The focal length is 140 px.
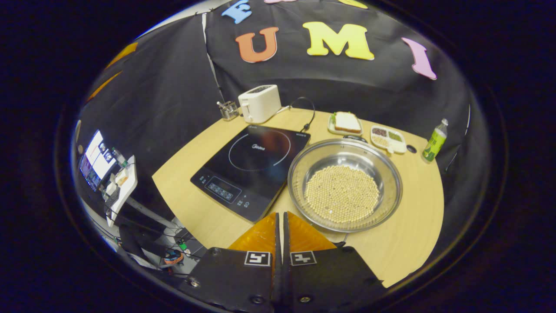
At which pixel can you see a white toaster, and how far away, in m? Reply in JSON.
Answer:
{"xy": [259, 103], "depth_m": 0.566}

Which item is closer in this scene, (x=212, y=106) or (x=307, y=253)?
(x=307, y=253)

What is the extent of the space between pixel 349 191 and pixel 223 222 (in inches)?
12.81

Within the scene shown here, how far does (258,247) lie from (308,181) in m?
0.279

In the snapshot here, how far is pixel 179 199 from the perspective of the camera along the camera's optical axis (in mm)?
357

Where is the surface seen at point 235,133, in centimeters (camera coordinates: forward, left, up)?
(59.2, 19.7, 13.4)

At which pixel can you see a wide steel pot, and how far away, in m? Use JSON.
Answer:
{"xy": [382, 174], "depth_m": 0.295}

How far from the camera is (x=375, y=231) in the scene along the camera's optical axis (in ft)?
0.745

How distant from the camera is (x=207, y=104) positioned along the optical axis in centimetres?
86.3

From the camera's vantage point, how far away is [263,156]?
0.391 m

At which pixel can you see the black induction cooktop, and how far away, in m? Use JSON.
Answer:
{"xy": [253, 165], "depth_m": 0.367}

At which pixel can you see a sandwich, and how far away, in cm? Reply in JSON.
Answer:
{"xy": [346, 123], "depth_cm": 49.8}

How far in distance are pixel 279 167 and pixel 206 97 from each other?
894mm

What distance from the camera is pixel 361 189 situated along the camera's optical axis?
0.301 m

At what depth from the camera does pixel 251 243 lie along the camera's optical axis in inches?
3.32

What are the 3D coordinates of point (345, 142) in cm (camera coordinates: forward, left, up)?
(35.1, -18.1, 5.5)

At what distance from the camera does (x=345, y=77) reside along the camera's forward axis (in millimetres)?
542

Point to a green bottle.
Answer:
(434,141)

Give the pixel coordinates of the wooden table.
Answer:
[417, 234]

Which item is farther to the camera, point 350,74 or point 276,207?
point 350,74

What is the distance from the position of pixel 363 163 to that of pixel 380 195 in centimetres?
11.5

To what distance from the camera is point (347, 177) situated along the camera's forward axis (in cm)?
33.4

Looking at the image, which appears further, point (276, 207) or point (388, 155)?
point (388, 155)
